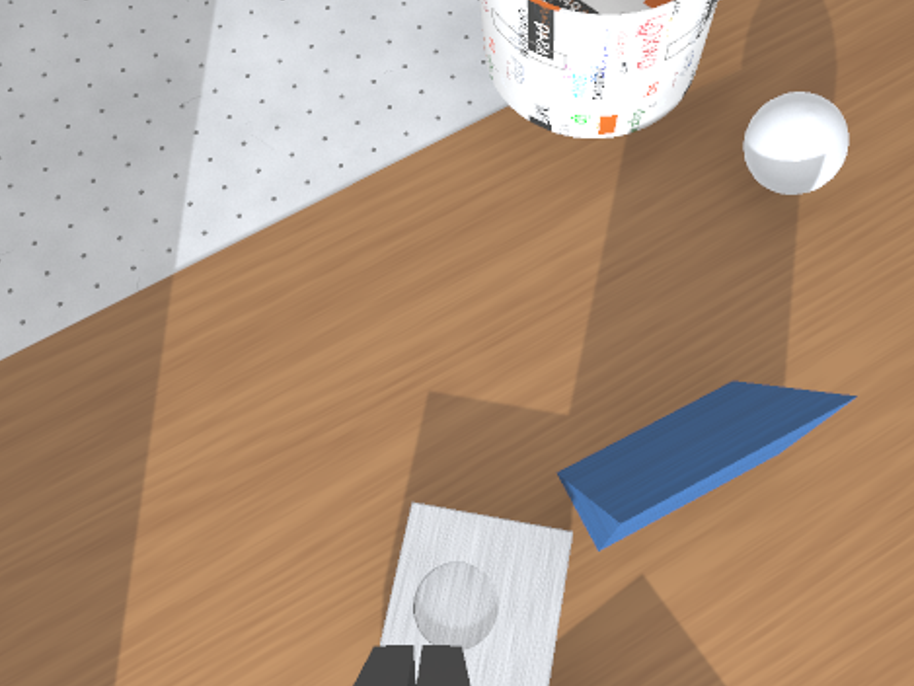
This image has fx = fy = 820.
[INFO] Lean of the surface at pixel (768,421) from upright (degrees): 22 deg
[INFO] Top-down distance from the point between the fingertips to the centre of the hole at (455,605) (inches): 0.8 inches
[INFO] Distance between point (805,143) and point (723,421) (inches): 4.6 inches
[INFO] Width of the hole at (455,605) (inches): 1.1 inches
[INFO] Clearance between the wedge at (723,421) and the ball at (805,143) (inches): 3.1 inches
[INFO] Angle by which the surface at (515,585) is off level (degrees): 0 deg
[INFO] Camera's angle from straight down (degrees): 20 deg
